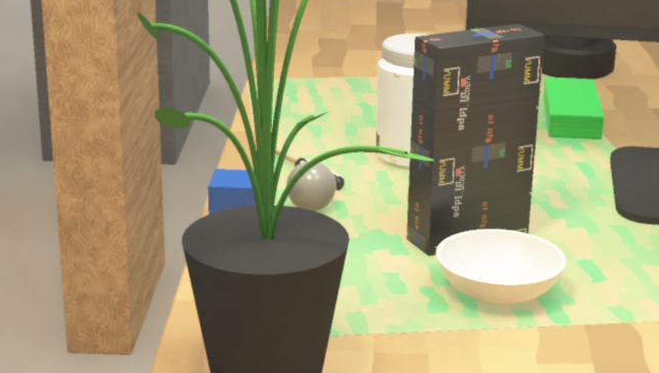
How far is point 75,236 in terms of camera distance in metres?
2.359

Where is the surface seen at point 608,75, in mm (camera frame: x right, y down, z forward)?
(324, -129, 1467)

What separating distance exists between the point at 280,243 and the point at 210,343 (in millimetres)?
78

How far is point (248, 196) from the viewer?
102.8 cm

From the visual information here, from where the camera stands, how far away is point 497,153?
0.997 meters

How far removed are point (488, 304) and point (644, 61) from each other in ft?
2.271

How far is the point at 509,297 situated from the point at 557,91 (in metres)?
0.471

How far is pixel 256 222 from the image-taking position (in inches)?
32.41

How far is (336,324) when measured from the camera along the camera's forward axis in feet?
2.939

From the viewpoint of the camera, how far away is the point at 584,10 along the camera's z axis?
1089mm

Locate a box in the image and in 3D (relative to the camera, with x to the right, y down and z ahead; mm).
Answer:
(473,132), at (112, -41, 980)

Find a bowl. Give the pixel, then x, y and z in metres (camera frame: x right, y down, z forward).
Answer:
[500, 265], at (0.132, 0.061, 0.973)

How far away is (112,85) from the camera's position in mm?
2245

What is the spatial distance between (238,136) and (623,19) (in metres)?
0.393

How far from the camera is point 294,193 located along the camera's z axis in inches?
41.91

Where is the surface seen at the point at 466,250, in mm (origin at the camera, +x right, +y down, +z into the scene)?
(105, 49, 972)

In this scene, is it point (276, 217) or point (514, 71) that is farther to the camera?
point (514, 71)
